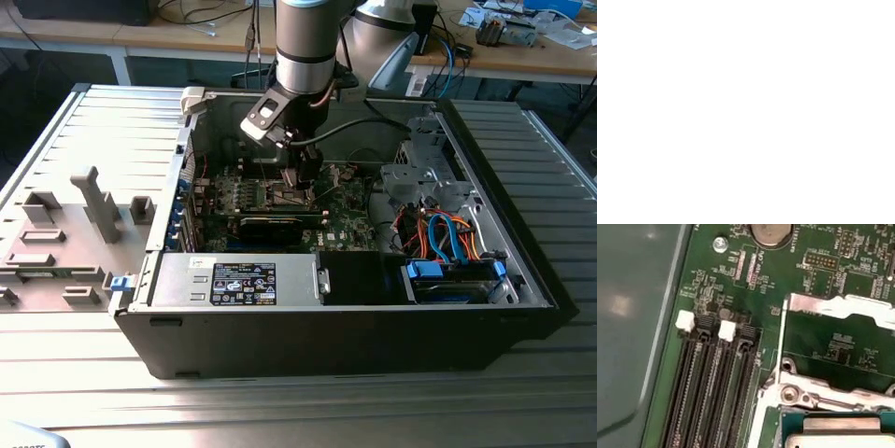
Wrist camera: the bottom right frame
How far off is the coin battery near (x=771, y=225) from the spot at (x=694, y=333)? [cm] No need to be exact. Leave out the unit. 6
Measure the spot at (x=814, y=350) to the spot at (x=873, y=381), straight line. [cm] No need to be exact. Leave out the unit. 3
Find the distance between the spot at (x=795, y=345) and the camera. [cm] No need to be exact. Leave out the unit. 20
